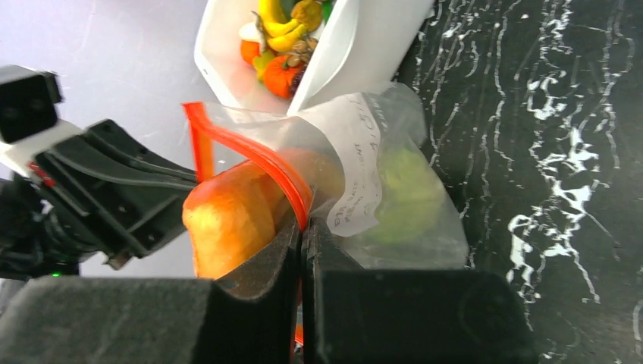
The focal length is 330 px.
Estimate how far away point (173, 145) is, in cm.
67.9
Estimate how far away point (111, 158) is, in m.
0.240
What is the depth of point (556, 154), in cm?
29.6
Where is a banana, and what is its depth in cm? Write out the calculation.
Location: (282, 43)
Opposite edges: (271, 48), (307, 32)
Span in the image = √((307 - 271)² + (48 - 32)²) = 39 px
Physical span ≈ 7.1 cm
Depth = focal length × physical span / span in the image = 330 × 7.1 / 39 = 60.1 cm
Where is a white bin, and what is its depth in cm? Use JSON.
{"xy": [371, 28], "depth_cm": 36.3}
